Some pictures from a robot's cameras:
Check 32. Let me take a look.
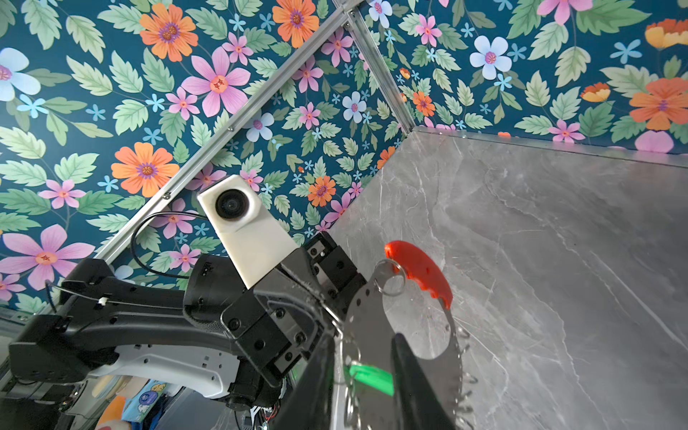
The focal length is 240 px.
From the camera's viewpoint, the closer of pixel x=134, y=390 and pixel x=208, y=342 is pixel x=208, y=342.
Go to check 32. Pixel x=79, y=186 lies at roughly 51.8 centimetres from the camera.
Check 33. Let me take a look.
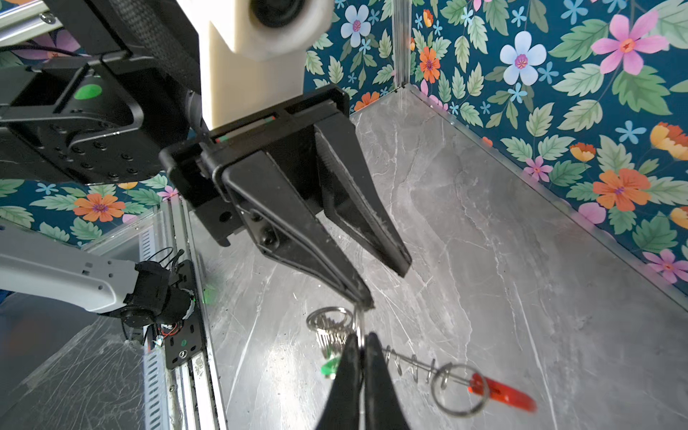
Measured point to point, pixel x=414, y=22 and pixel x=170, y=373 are 91.8 centimetres apart.
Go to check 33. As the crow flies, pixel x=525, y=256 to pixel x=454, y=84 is 42.4 centimetres.
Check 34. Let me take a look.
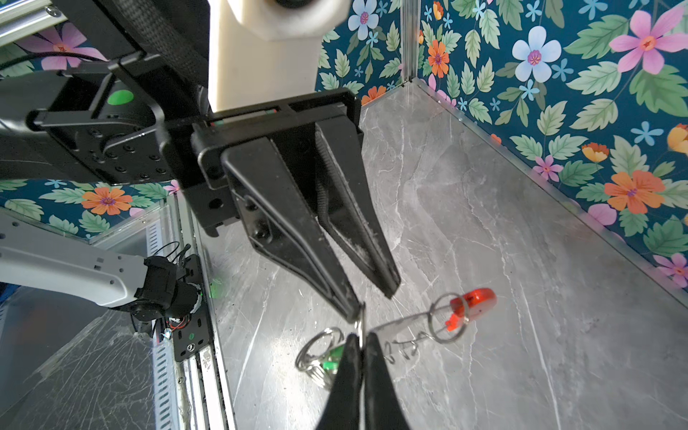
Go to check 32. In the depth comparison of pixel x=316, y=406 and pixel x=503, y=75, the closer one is pixel x=316, y=406.
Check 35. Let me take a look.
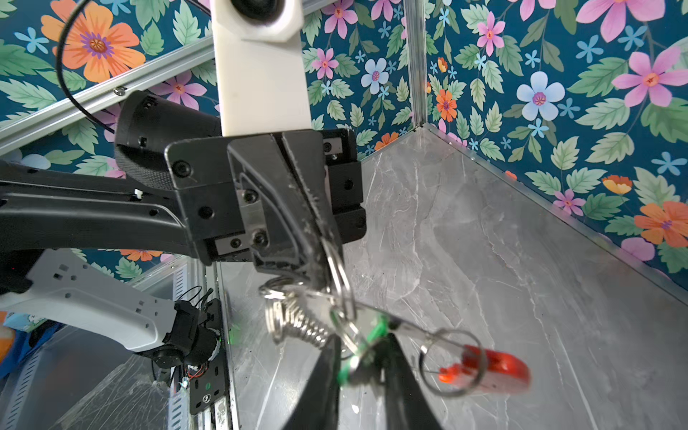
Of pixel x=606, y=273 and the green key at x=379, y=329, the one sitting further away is pixel x=606, y=273.
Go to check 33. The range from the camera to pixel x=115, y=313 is 38.4 centimetres.
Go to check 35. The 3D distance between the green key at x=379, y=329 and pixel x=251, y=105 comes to 11.4 centimetres.
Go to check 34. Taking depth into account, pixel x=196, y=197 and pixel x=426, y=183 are 49.9 centimetres apart.
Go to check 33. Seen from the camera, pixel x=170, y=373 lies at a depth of 44.5 centimetres.
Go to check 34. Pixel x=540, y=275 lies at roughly 42.9 centimetres from the camera.
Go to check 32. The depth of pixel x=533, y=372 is 32.9 centimetres.
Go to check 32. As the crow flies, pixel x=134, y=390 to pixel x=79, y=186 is 54.3 centimetres.
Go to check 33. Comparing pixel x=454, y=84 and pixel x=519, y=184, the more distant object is pixel x=454, y=84.
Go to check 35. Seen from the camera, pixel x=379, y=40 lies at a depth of 63.4 centimetres.
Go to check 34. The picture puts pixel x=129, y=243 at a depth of 61.9 centimetres.
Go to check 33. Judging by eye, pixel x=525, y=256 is 44.9 centimetres from the camera.
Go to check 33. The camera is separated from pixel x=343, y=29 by 61.9 centimetres.
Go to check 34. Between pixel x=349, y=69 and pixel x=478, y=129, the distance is 38.7 centimetres.
